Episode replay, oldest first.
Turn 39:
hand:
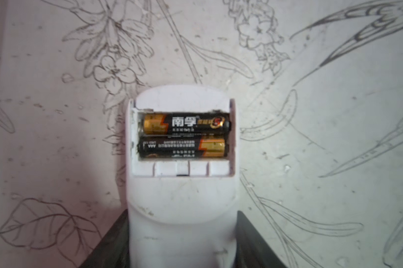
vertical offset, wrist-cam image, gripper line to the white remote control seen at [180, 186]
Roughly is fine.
3 centimeters up
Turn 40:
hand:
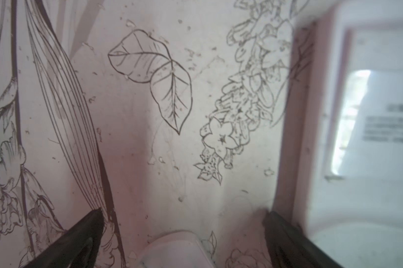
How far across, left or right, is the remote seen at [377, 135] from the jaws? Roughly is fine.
8 centimeters to the right
